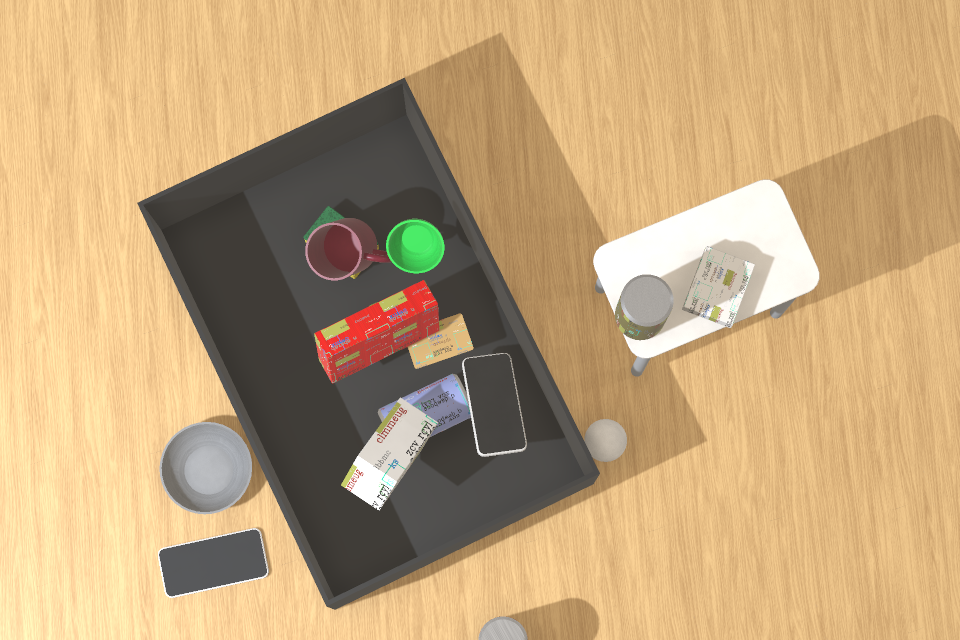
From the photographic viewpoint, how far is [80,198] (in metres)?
3.061

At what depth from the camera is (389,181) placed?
120.54 inches

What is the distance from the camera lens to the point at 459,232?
10.006 feet

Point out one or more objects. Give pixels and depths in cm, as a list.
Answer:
- bowl (415, 246): 293.9 cm
- phone (494, 404): 294.2 cm

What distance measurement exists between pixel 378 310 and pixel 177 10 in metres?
0.582

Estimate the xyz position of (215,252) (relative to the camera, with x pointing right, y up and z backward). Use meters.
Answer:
(-0.376, 0.096, -3.045)

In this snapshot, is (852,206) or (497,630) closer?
(497,630)

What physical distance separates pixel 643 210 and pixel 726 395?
0.290 m

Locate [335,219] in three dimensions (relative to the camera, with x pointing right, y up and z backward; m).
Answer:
(-0.204, 0.142, -3.017)

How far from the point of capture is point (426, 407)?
294.3cm

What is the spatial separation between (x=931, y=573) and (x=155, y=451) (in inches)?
43.18

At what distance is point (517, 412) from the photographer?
115.79 inches

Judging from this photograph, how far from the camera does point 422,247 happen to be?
2.939m

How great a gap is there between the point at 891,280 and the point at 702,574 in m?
0.499

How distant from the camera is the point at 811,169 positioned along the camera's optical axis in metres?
3.068

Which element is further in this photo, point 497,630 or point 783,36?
point 783,36

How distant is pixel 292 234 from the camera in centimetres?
304.9
